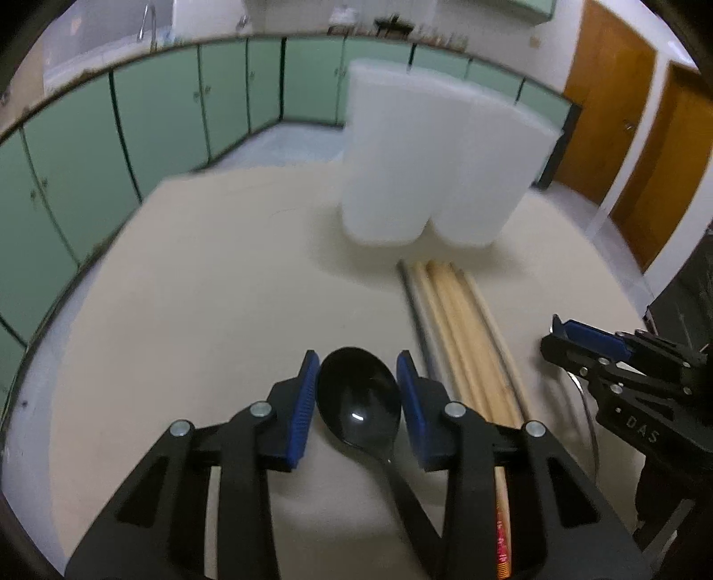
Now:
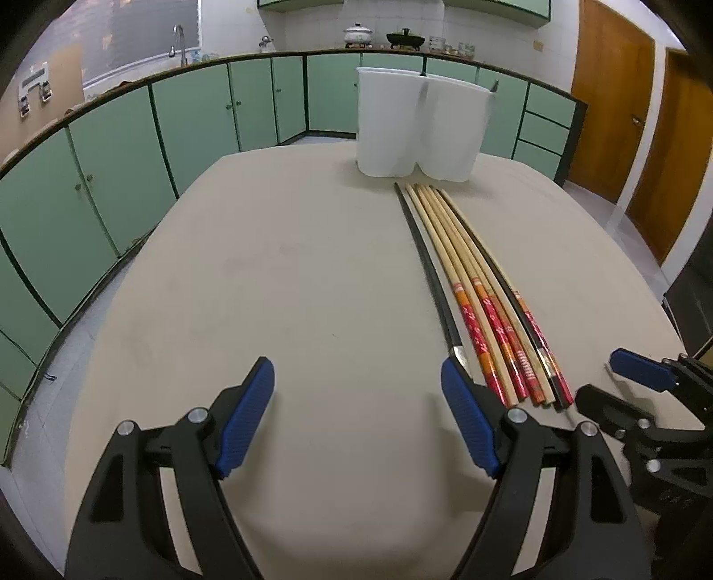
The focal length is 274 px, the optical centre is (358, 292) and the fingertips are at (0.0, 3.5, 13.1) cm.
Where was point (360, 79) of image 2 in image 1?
[356, 85]
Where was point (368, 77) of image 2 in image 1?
[374, 88]
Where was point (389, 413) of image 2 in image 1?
out of view
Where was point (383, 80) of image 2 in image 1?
[392, 95]
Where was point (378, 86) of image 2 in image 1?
[385, 103]
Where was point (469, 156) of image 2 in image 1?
[503, 213]
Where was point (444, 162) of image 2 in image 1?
[471, 221]
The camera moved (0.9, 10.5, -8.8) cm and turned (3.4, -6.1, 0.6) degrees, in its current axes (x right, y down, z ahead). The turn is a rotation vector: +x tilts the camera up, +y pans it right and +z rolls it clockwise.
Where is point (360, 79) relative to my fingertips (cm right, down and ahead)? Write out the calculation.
Match in image 1: (356, 85)
Lens distortion: too large to triangulate
Estimated depth ≈ 20.6 cm
Right of the camera ≈ 0.3 cm
Down from the camera ≈ -20.6 cm
From the fingertips = (right, down, depth) - fingertips = (0.3, -20.6, 20.6) - (0.0, 3.5, 13.1) = (0.3, -24.1, 7.5) cm
If I closed now, would that point be between the fingertips? no
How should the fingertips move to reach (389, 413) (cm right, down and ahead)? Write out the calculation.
Match in image 1: out of view, so can't triangulate
Estimated depth ≈ 12.1 cm
Right of the camera ≈ 1.5 cm
Down from the camera ≈ 5.7 cm
From the fingertips = (right, down, depth) - fingertips = (1.5, 5.7, 12.1) - (0.0, 3.5, 13.1) = (1.5, 2.2, -1.0) cm
If I closed now, would that point be between the fingertips? no
